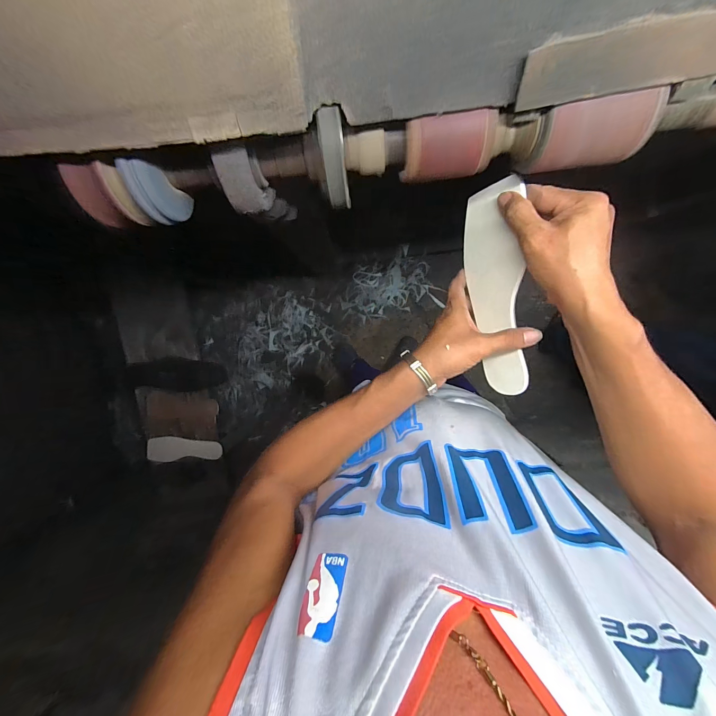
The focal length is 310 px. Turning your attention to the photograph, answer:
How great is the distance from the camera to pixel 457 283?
0.403 m

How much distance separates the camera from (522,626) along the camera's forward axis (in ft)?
0.612

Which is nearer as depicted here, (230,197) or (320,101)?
(320,101)

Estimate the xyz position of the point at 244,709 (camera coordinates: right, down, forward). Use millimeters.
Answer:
(-61, 187, 165)

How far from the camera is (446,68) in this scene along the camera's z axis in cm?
22.2

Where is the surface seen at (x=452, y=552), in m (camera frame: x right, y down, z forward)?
(0.072, 0.149, 0.237)

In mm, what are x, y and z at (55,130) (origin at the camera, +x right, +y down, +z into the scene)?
(-219, -165, 225)

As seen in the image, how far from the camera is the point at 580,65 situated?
22.5 cm

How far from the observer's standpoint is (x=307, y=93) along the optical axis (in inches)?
8.93

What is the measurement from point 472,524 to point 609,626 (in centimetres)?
9.2

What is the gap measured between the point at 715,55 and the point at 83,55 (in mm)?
436

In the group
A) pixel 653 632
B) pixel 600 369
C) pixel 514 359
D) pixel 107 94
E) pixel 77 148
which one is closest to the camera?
pixel 653 632

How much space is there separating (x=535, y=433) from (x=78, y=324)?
1.750m

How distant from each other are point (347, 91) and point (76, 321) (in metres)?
0.989

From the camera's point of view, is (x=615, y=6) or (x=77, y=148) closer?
(x=615, y=6)

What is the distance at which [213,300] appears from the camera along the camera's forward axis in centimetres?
130.4

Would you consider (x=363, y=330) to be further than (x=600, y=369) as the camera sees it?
Yes

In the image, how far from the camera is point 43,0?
0.171 m

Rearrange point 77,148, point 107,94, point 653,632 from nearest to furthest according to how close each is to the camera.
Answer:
point 653,632
point 107,94
point 77,148

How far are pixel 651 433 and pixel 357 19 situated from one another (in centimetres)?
40.5

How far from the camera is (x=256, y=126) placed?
0.229 m

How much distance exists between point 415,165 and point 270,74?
0.129m

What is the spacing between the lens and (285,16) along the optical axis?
0.185 metres
